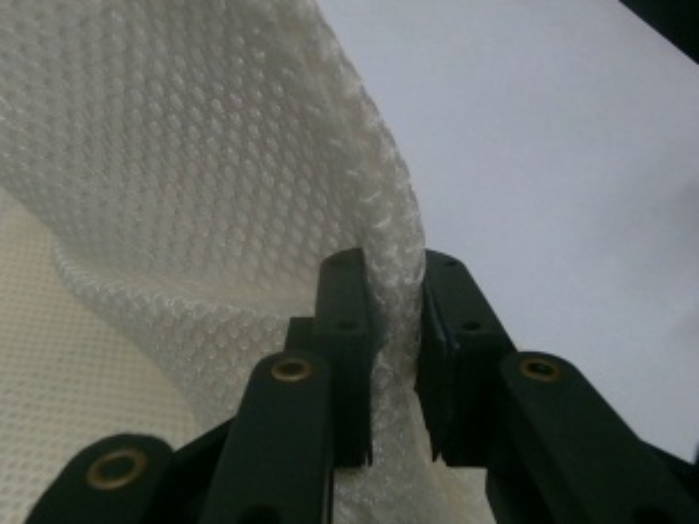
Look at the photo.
A string stretched from the surface at (601,316) to the surface at (58,407) would measure 279 millimeters.
The depth of the surface at (695,182) is 358 millimeters.
Comparing how far the surface at (601,316) and the surface at (100,502) are from the camera, the farther is the surface at (601,316).
The actual distance between the surface at (695,182) and the surface at (152,458) is close to 411 millimeters.
The z-distance from the camera to the surface at (658,88) is 404 millimeters.
The camera sees the surface at (684,217) at a depth of 339 millimeters.
The scene depth at the surface at (152,458) is 58 millimeters.
